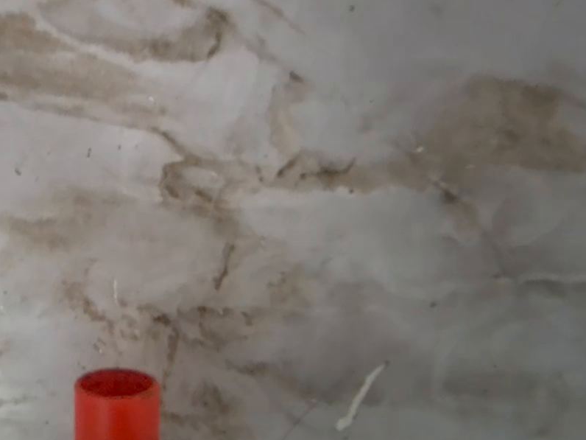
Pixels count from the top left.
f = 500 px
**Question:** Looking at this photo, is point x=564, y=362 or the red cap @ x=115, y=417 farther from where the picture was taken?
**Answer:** Point x=564, y=362.

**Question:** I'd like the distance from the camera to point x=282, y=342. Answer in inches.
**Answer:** 5.0 inches.

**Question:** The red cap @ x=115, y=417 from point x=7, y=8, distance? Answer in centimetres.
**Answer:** 8.5 centimetres.

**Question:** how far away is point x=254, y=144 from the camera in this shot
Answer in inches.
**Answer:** 4.8 inches.

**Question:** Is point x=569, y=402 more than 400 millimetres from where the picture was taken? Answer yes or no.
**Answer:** No.

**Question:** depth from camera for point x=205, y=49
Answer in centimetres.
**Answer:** 11.5 centimetres.

